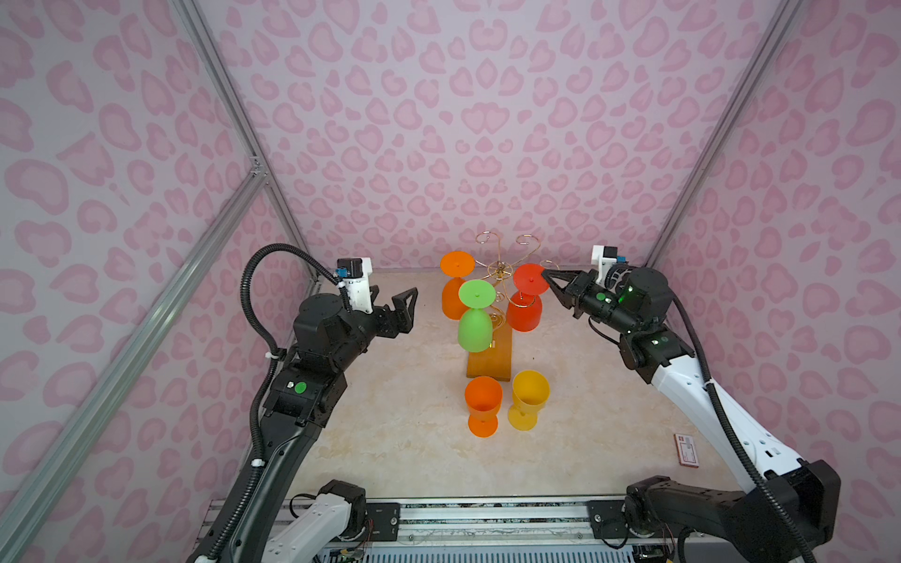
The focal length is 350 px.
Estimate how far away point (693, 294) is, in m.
1.04
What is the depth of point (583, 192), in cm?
104.4
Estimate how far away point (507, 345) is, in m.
1.02
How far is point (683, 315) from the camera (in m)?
0.62
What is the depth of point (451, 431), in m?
0.88
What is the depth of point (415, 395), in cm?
93.8
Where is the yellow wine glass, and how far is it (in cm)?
(530, 391), 83.5 cm
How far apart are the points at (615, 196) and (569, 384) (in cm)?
57.5
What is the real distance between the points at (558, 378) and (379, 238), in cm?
71.1
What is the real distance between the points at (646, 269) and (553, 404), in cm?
47.9
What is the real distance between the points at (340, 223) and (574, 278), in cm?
77.1
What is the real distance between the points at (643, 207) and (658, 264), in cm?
23.9
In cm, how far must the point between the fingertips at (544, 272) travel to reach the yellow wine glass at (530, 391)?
30.1
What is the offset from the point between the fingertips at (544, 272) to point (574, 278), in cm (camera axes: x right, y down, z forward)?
4.8, 1.5, -3.7
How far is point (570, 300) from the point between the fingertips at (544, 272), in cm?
9.3
